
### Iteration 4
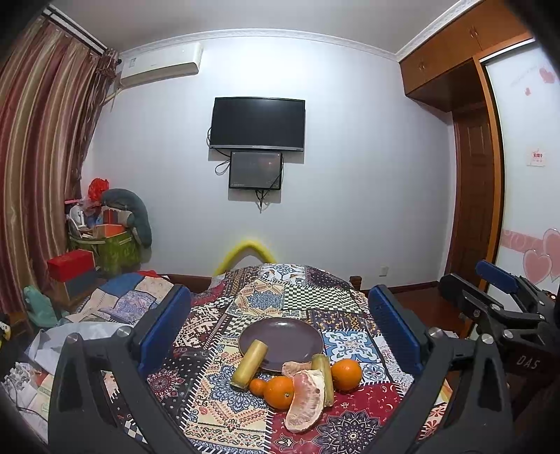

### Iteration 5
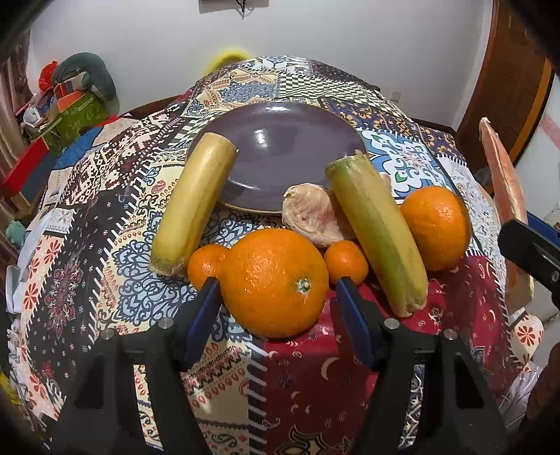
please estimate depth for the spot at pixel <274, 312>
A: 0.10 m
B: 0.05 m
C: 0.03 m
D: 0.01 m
A: 0.10 m
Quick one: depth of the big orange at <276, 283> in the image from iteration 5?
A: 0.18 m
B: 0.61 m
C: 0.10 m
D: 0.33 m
C: 0.10 m
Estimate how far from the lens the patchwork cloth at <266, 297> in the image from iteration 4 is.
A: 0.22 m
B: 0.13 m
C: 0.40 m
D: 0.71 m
D: 0.71 m
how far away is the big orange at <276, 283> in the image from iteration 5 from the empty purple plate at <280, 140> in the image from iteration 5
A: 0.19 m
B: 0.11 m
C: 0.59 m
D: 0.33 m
A: 0.19 m
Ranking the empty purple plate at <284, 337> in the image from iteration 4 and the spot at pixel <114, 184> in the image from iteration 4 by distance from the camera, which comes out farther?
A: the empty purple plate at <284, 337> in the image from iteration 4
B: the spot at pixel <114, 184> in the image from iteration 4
B: the spot at pixel <114, 184> in the image from iteration 4
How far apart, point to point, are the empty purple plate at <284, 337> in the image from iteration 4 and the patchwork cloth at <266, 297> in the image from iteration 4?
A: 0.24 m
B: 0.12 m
A: 0.24 m
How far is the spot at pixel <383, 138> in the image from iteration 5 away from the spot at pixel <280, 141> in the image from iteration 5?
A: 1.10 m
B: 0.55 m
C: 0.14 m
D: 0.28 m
C: 0.14 m
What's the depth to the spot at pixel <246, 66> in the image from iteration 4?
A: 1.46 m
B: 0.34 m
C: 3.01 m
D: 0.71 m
A: 1.46 m
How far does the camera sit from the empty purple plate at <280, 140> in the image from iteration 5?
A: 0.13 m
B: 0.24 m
B: 0.24 m
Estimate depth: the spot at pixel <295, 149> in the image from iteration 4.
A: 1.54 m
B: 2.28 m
A: 1.54 m
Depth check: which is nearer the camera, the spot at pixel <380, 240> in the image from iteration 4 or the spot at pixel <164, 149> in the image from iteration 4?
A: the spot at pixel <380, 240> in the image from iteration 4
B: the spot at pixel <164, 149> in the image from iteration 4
B: the spot at pixel <164, 149> in the image from iteration 4
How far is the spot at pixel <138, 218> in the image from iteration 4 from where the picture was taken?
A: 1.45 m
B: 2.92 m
A: 1.45 m
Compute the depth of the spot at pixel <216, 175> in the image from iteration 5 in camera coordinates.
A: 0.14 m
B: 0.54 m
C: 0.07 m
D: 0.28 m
A: 0.14 m
